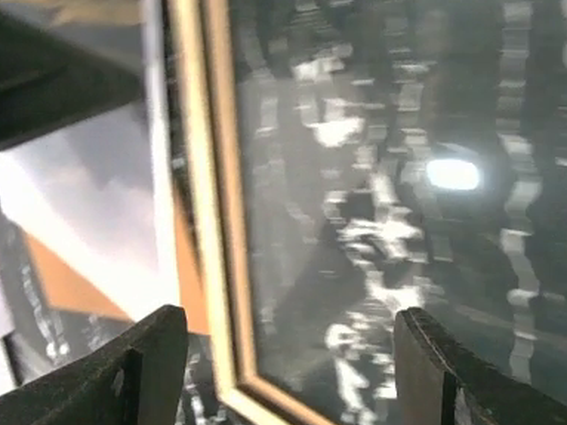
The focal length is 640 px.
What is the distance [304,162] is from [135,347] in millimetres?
203

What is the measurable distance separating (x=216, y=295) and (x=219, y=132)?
97 mm

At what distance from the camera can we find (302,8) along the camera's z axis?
0.28 metres

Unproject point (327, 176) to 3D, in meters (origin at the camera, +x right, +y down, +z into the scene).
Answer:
(0.021, -0.016, 0.298)

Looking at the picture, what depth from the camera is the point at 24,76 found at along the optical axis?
27.3 cm

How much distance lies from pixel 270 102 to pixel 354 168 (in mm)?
58

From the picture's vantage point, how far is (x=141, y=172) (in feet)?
1.38

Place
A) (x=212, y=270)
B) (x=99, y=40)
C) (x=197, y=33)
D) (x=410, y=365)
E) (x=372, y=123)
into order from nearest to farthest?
(x=410, y=365) → (x=372, y=123) → (x=197, y=33) → (x=212, y=270) → (x=99, y=40)

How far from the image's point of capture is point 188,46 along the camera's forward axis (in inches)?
12.36

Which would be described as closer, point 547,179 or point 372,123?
point 547,179

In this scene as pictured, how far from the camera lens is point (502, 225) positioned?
9.26 inches

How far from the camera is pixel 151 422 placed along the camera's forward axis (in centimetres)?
11.6

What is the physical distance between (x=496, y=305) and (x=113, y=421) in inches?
7.41

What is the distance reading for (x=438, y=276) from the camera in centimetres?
26.5

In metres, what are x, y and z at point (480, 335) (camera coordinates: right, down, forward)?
(0.081, 0.051, 0.257)

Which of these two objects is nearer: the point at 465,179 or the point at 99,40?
the point at 465,179

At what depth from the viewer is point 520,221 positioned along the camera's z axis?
22.9 cm

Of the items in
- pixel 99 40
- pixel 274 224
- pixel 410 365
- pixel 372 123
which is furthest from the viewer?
pixel 99 40

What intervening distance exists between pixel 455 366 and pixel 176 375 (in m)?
0.07

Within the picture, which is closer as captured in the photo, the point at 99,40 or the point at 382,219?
the point at 382,219

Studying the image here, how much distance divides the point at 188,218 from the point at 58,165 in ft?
0.57

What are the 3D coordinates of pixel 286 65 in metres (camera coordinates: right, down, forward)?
(0.002, -0.066, 0.297)

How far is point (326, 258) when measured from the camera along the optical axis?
1.035 ft
